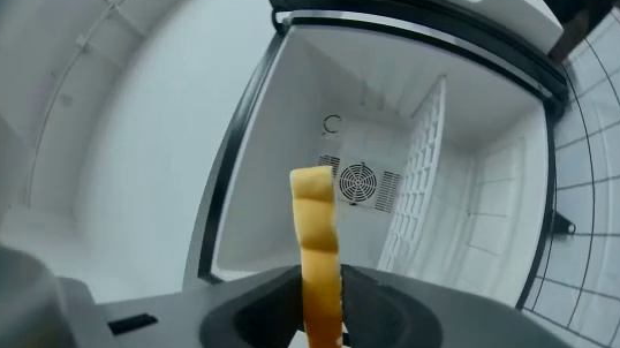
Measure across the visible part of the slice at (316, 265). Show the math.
Actual size ≈ 2.3 cm
Opposite edges: (301, 267), (339, 264)
Apparent size = √((339 − 301)² + (267 − 264)²) = 38 px
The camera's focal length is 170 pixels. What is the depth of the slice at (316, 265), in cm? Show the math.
Distance from the camera = focal length × actual size ÷ apparent size = 170 × 2.3 ÷ 38 = 10.3 cm
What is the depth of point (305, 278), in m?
0.096
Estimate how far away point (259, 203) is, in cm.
26.5
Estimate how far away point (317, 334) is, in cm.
9.6
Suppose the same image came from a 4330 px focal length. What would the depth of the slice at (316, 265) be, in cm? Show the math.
Distance from the camera = focal length × actual size ÷ apparent size = 4330 × 2.3 ÷ 38 = 262.1 cm
